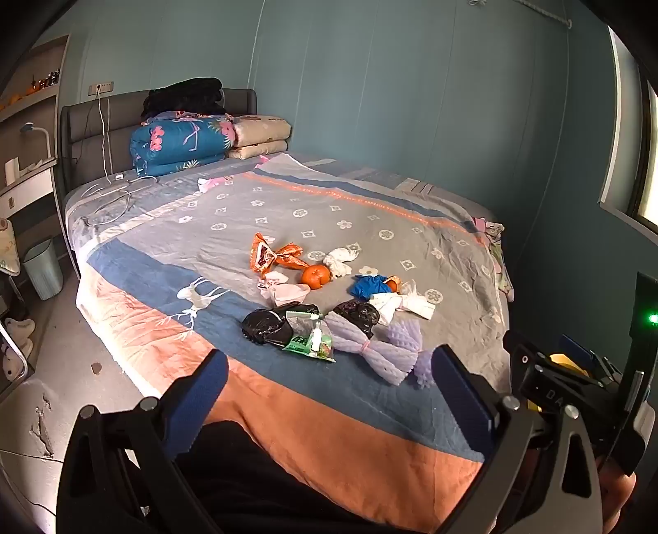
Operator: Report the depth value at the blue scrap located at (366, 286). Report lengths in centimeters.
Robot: 49.5 cm.
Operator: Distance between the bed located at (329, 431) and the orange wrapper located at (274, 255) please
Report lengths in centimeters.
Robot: 37.2 cm.
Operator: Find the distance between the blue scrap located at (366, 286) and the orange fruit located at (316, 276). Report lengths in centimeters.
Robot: 10.1 cm.
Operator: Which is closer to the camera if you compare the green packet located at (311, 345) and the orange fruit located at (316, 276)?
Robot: The green packet.
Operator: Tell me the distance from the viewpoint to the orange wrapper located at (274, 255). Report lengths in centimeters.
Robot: 52.8 cm.
